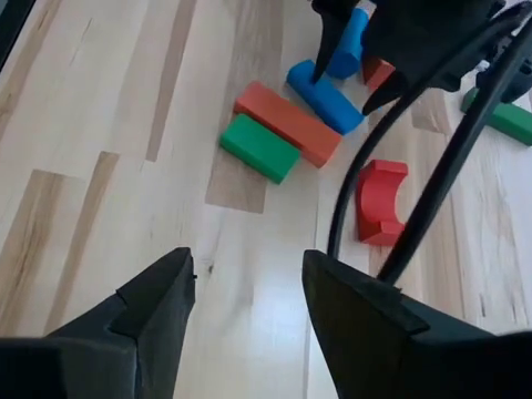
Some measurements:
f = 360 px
Q: In a selfie-style mirrored version of this photo, is the red arch block at (382,175) on the left side?
A) yes
B) no
A: A
Q: Trimming the image upward from its lower edge, which of the red arch block at (382,175) or the orange bar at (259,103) is the first to be trimmed off?
A) the red arch block
B) the orange bar
A: A
Q: Which has fewer pixel columns between it and the image's left edge: the orange bar or the red arch block at (382,175)?
A) the orange bar
B) the red arch block
A: A
